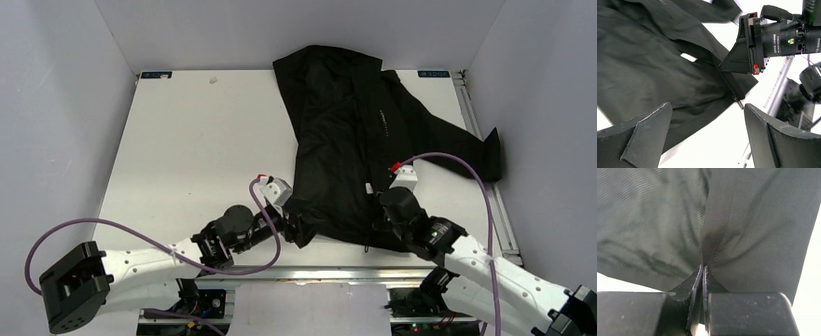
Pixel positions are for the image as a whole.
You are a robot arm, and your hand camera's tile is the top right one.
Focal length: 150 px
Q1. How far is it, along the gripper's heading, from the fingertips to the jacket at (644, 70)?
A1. 13.4 cm

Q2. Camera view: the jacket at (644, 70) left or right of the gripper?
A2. left

